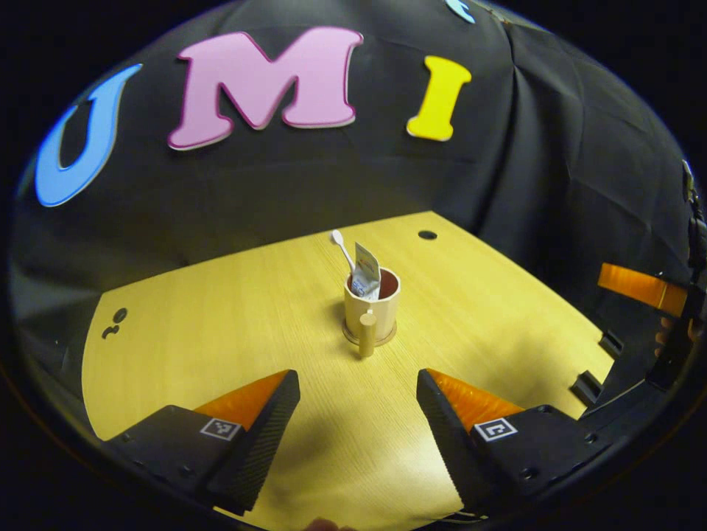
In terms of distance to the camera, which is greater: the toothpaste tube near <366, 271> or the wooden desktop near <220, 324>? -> The wooden desktop lies farther out.
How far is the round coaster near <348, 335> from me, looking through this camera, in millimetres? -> Somewhere near 360 mm.
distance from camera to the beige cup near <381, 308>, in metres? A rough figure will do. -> I'd say 0.30 m.
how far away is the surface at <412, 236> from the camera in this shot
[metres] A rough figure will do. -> I'd say 0.63 m.
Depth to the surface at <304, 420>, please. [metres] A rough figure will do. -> Somewhere near 0.24 m.
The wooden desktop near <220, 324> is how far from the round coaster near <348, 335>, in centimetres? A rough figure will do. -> Looks like 23 cm.
